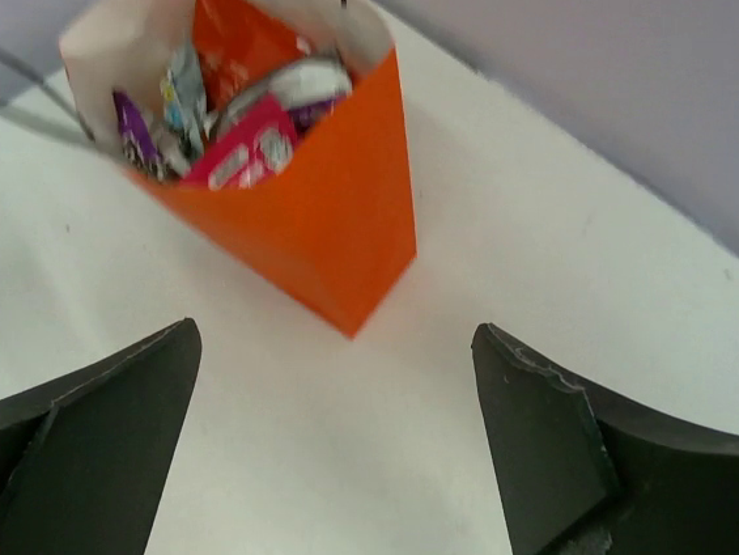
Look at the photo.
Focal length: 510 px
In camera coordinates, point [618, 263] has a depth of 50 cm.
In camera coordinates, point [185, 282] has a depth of 54 cm.
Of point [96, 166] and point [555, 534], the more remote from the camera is point [96, 166].
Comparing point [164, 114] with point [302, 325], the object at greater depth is point [302, 325].
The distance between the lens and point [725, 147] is 44 cm.
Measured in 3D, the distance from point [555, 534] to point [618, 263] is 46 cm.
